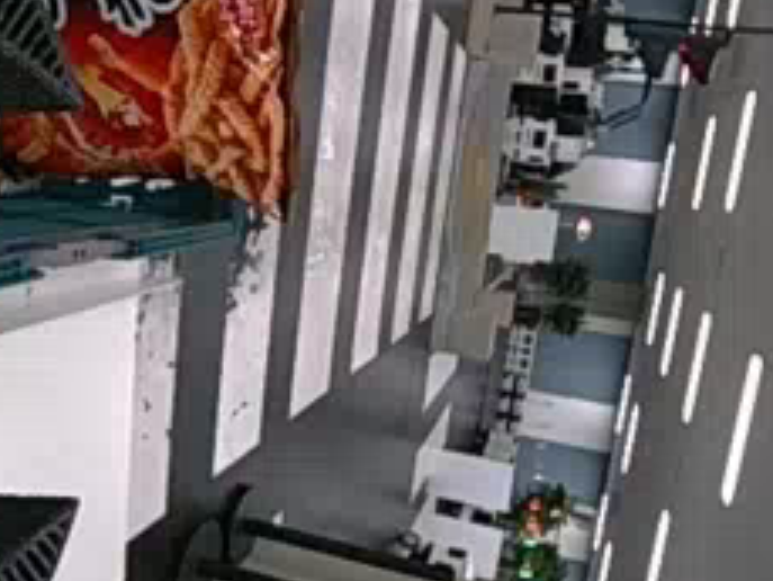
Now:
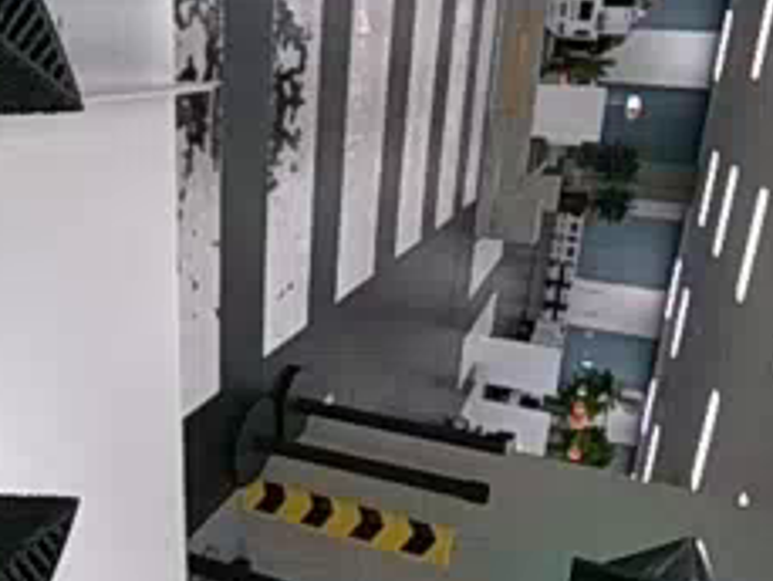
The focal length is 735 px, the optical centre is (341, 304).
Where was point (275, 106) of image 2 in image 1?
[238, 231]
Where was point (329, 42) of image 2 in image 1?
[294, 168]
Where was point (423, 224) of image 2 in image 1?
[380, 339]
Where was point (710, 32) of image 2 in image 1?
[654, 161]
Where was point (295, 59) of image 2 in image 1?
hidden
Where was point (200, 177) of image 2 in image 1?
[160, 299]
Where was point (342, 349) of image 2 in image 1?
[293, 465]
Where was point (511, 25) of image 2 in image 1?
[469, 151]
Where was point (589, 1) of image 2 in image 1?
[542, 131]
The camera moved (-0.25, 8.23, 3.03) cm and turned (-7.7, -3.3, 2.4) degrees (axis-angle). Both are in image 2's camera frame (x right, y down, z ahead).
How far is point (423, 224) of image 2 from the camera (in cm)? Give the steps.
Match in image 1: (380, 339)
Lens distortion: small
With the camera's turn undone = (380, 339) rotated by (7.7, 3.3, -2.4) degrees = (422, 237)
Shift in y = 237 − 224 = 13 px
Pixels from centre = 237 − 304 = -67 px
Depth = (focal length × move down − pixels from centre × move ahead) ÷ shift = (735 × 8.23 − (-67) × 3.03) ÷ 13 = (6049.05 − (-203.01)) ÷ 13 = 6252.06 ÷ 13 = 480.9 cm
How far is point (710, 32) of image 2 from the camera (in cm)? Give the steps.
Match in image 1: (654, 161)
Lens distortion: small
With the camera's turn undone = (654, 161) rotated by (7.7, 3.3, -2.4) degrees = (710, 35)
Shift in y = 35 − 32 = 3 px, too small to triangulate
Estimated depth ≈ 1334.9 cm
